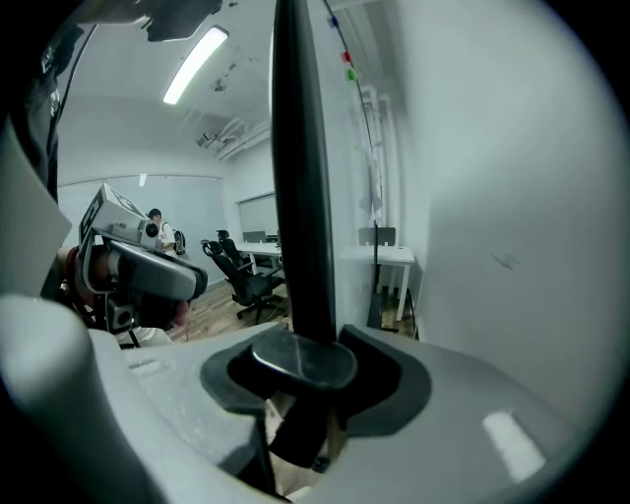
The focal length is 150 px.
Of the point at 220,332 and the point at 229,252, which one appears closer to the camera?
the point at 220,332

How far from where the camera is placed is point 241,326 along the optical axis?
1657mm

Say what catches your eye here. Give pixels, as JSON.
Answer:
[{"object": "white desk", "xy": [394, 257]}, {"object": "dark frame bar", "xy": [300, 168]}]

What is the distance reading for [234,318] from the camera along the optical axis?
5.926 feet

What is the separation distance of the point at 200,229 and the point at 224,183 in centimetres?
130.1

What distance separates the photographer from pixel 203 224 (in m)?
2.80

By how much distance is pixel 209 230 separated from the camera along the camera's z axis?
2.92 meters

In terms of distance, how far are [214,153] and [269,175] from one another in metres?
1.73

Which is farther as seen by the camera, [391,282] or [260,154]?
[260,154]

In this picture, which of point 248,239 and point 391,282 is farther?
point 248,239

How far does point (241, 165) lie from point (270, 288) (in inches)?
120.21

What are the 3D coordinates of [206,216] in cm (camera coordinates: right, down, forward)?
(-248.5, -78.0, 285.1)

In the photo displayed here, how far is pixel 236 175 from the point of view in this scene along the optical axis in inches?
125.03

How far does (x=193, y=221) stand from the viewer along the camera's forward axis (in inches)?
102.86

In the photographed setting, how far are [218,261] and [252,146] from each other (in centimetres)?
286.6

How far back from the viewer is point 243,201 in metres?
3.24

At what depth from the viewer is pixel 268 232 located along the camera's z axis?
3144 millimetres

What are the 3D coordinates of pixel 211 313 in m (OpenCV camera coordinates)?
(-1.634, 0.978, 1.917)
